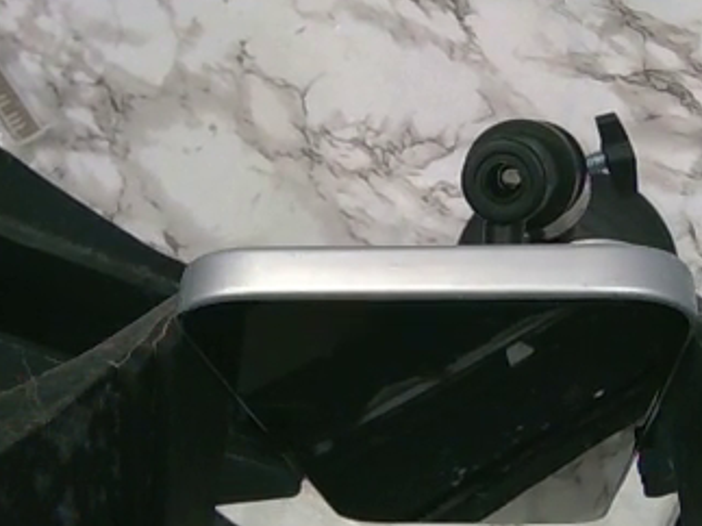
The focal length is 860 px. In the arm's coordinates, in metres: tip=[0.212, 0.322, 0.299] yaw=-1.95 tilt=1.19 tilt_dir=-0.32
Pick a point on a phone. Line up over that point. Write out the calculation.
Phone: at (424, 379)
Where the gripper would land: (444, 311)
Offset right in the image ≈ 0.001 m
Offset up in the image ≈ -0.014 m
Image right, in the arm's axes = (cos(yaw), sin(yaw)) = (cos(-1.95), sin(-1.95)) = (-0.370, -0.929)
Image up, in the arm's axes = (-sin(yaw), cos(yaw)) = (0.929, -0.370)
Move = offset right × image right + offset up × image up = 0.001 × (-0.370, -0.929) + (-0.014) × (0.929, -0.370) = (-0.013, 0.004) m
New position = tip + move = (0.212, 0.322) + (-0.013, 0.004) = (0.199, 0.326) m
Length of the move = √((-0.013)² + 0.004²) = 0.014 m
Lined up before moving (within 0.02 m)? 0.014 < 0.02, so yes
